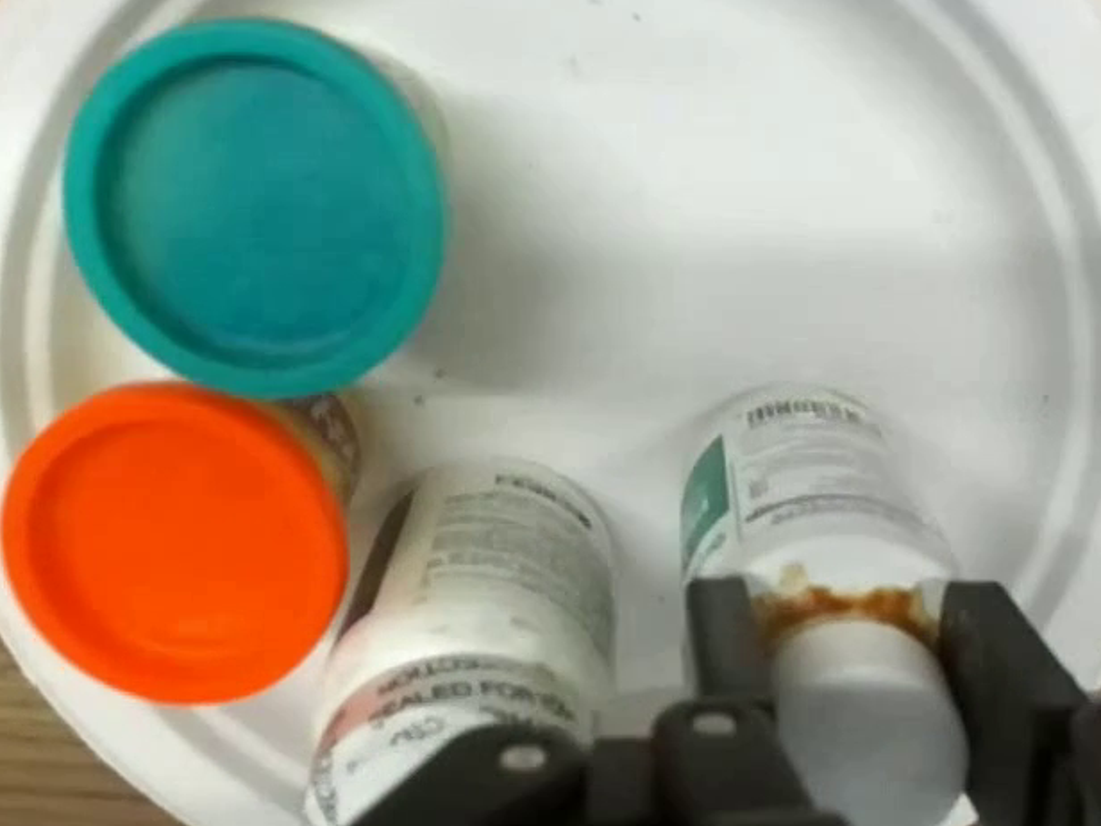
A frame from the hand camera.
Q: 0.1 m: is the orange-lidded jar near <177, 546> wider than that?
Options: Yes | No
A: No
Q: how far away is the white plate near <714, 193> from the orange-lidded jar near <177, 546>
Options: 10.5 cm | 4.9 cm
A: 10.5 cm
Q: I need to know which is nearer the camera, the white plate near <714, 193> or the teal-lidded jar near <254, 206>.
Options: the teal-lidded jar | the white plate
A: the teal-lidded jar
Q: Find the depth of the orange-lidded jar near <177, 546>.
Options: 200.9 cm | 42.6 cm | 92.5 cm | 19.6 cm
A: 19.6 cm
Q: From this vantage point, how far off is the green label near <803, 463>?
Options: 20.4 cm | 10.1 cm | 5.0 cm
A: 20.4 cm
